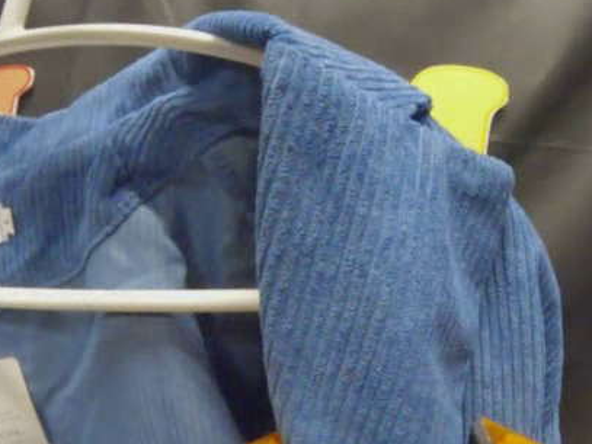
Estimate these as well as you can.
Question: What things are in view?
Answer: corduroy garment, hanger, yellow shape, orange shape, dark cloth backdrop

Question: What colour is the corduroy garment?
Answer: The corduroy garment is blue.

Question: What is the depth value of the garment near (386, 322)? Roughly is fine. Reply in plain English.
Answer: The estimated depth of the garment near (386, 322) from the camera is 0.11 m.

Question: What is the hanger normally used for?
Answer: hanging up clothes

